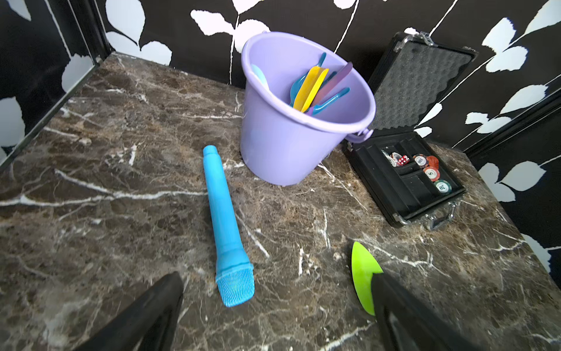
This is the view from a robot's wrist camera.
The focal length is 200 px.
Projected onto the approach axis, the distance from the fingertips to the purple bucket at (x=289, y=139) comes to 0.19 m.
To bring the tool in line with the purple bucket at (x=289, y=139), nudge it right.
